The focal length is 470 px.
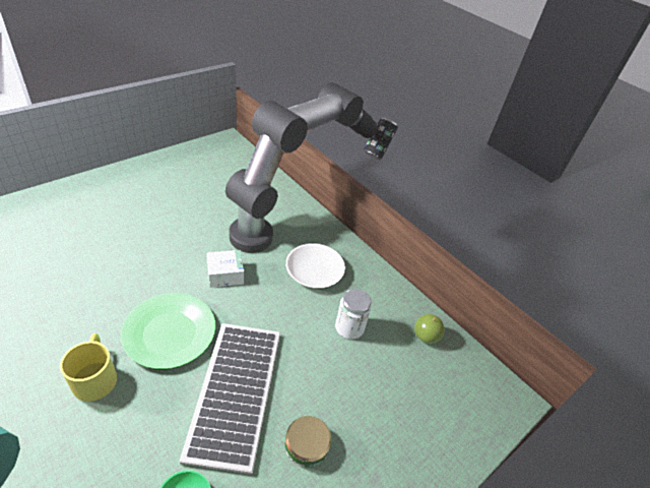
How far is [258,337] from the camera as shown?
102.8 cm

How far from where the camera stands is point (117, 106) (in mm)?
1322

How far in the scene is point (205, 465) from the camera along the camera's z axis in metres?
0.832

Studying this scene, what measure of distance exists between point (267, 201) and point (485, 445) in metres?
0.711

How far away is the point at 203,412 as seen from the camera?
895mm

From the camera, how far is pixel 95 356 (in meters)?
0.936

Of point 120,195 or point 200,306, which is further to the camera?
point 120,195

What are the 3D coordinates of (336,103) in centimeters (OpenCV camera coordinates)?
(3.1, -36.9, 123.4)

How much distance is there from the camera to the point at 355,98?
4.129ft

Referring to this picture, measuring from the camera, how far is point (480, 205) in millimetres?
2625

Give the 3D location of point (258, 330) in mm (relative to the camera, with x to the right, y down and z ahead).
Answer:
(-147, 192, 1043)

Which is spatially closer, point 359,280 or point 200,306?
point 200,306

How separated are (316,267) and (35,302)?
0.646 m

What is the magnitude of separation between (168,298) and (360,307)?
0.438 metres

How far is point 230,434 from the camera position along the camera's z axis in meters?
0.871

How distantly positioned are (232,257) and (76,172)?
0.592 m

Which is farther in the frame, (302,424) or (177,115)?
(177,115)

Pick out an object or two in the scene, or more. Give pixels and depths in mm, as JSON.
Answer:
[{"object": "box", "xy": [225, 268], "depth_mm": 1113}, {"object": "mug", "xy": [86, 366], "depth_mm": 946}, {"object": "jar", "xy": [353, 313], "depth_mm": 1007}, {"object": "can", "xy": [378, 142], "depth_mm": 1486}]
